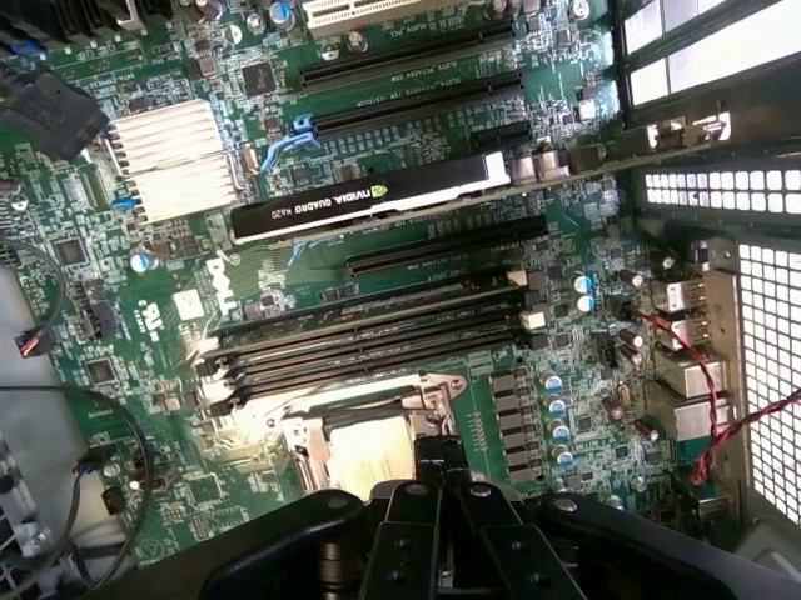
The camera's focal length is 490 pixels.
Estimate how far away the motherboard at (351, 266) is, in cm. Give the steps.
True size: about 26.6 cm
Edge pixels: (69, 290), (642, 243)
Size in the image = sqrt((642 - 69)^2 + (290 - 243)^2) = 575 px
Depth = focal length * true size / size in the image = 490 * 26.6 / 575 = 22.7 cm
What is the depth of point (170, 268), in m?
0.226
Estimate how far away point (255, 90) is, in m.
0.207
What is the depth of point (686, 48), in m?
0.163
